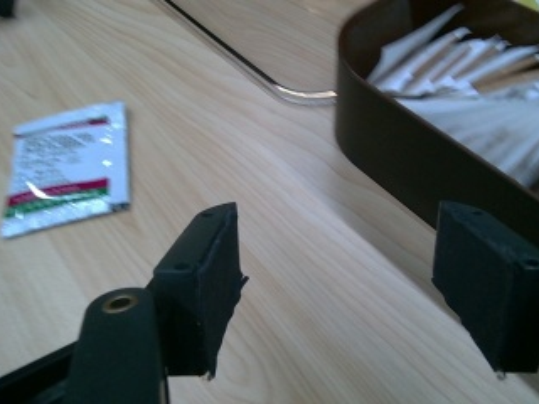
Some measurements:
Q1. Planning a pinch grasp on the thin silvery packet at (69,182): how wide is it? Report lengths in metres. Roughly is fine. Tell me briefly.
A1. For the thin silvery packet at (69,182), the width is 0.07 m.

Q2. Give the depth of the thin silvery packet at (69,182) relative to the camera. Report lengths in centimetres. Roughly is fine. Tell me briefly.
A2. The camera is separated from the thin silvery packet at (69,182) by 21 cm.

